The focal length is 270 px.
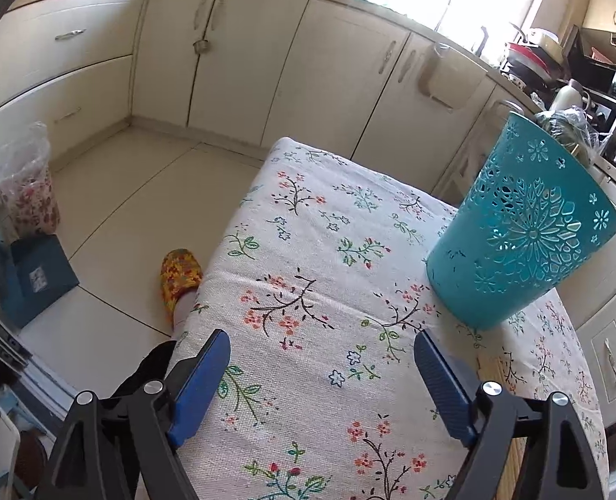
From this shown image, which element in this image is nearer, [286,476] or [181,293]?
[286,476]

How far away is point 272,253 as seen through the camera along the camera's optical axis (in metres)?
0.180

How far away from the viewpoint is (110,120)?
0.894 m

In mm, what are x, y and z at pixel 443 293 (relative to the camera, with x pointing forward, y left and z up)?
(203, -114, -36)

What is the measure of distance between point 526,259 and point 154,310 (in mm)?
659

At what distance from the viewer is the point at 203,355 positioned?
0.091m

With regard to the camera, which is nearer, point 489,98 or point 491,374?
point 491,374

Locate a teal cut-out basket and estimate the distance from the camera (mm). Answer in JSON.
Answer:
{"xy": [522, 248], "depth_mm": 138}

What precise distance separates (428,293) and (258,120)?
100.1cm

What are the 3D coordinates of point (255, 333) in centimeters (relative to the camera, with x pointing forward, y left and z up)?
(13.6, 2.8, -4.4)

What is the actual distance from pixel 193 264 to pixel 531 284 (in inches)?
23.66

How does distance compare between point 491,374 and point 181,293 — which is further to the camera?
point 181,293

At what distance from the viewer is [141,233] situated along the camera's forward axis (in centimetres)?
66.9

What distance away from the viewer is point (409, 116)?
854 millimetres

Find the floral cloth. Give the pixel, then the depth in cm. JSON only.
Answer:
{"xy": [322, 223], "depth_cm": 22.2}

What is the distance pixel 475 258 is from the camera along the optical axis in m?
0.173

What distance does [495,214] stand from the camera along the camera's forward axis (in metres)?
0.153

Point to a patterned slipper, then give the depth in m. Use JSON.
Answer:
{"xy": [181, 274], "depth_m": 0.538}

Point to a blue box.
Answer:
(38,278)

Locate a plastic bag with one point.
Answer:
(25, 182)

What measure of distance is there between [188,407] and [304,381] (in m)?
0.070

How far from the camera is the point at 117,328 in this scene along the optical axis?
47.5 cm
